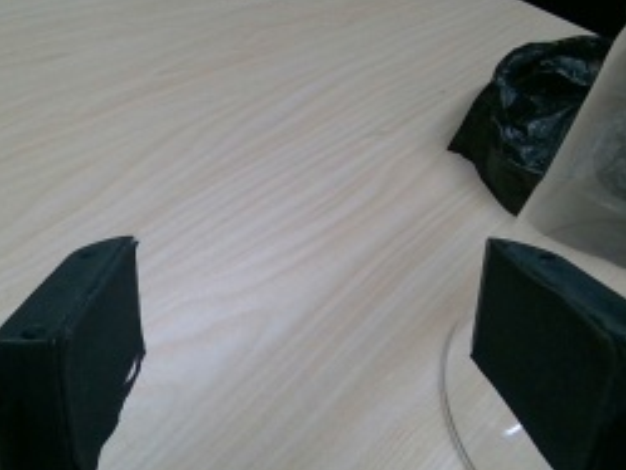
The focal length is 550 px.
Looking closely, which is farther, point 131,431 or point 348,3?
point 348,3

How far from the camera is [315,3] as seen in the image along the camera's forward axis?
0.50 m

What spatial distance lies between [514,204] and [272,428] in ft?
0.68

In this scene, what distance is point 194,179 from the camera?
0.31 metres

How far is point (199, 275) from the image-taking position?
26.0 centimetres

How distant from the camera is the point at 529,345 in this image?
0.295ft

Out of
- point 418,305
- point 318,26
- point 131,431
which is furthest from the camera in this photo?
point 318,26

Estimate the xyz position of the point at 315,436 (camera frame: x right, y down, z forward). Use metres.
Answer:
(0.001, 0.080, 0.216)

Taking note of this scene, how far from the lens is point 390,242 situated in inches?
11.95

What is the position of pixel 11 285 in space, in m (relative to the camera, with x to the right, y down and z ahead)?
(-0.135, 0.023, 0.233)

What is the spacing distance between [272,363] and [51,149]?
0.18 metres

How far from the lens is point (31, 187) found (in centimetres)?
27.6

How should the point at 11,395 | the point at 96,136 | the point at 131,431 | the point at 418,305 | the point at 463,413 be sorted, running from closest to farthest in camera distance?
1. the point at 11,395
2. the point at 131,431
3. the point at 463,413
4. the point at 418,305
5. the point at 96,136

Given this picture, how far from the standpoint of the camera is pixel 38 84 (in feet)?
1.11

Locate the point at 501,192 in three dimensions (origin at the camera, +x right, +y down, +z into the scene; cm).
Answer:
(11.4, -2.6, 34.3)

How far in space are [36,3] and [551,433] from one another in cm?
46.6

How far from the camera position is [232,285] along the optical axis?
0.853 feet

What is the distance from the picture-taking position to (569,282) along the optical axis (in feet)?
0.28

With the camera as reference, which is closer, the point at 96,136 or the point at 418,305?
the point at 418,305

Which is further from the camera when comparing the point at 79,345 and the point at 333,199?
the point at 333,199

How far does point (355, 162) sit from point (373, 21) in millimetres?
213

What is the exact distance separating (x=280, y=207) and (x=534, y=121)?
167 millimetres

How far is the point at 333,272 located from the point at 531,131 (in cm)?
15.9
